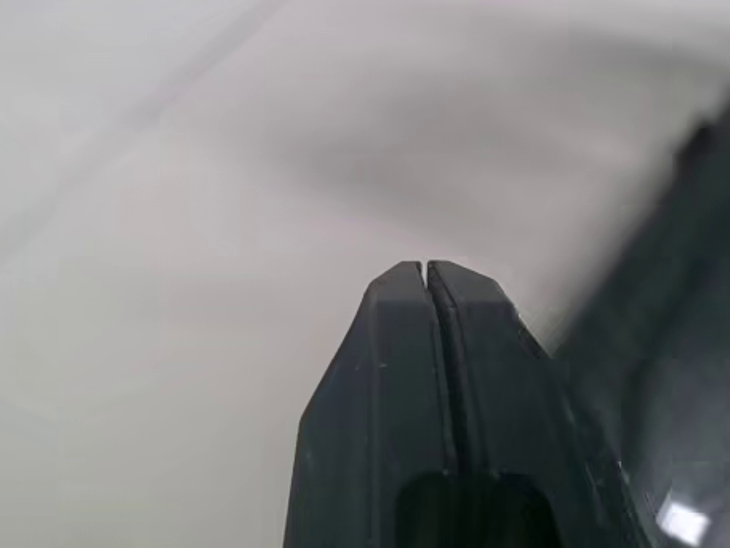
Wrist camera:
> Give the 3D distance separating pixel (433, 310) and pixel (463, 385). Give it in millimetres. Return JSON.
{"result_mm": 12}
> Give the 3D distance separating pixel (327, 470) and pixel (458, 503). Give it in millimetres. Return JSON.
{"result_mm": 13}
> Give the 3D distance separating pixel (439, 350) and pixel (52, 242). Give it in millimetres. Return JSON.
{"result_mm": 205}
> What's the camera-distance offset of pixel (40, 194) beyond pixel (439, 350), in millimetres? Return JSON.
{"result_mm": 179}
